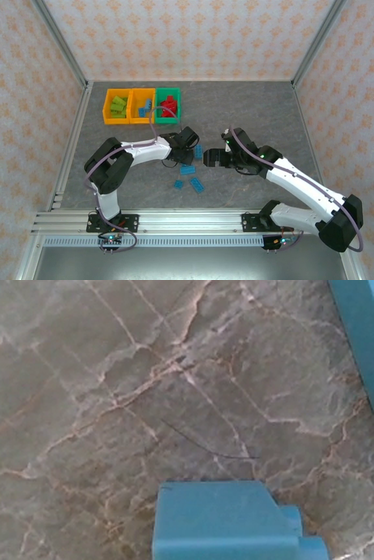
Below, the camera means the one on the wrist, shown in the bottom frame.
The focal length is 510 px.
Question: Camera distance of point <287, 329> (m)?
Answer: roughly 0.10 metres

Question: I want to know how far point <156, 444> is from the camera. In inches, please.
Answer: roughly 4 inches

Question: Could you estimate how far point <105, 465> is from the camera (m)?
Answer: roughly 0.10 metres

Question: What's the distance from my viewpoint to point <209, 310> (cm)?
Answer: roughly 9 centimetres

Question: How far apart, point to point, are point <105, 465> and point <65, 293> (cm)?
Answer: roughly 3 centimetres

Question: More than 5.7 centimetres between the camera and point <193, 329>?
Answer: yes

